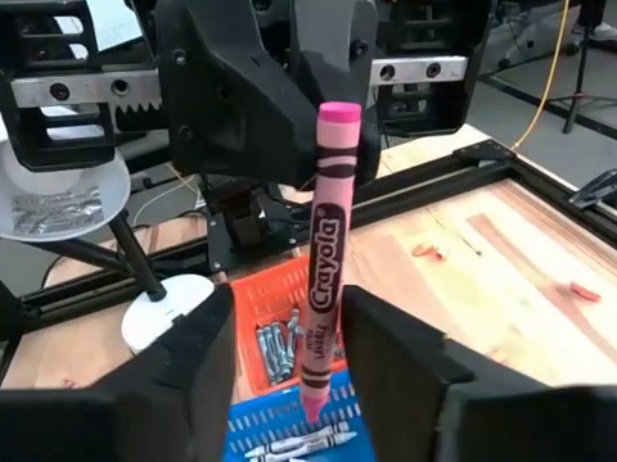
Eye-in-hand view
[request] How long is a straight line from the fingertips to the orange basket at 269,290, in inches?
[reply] 14.6 inches
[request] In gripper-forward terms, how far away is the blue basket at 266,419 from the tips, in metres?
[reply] 0.176 metres
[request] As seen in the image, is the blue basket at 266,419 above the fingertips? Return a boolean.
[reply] False
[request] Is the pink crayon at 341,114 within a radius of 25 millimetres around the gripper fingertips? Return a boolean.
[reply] False
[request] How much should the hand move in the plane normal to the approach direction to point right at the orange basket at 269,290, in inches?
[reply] 0.1 inches right; 6.9 inches down
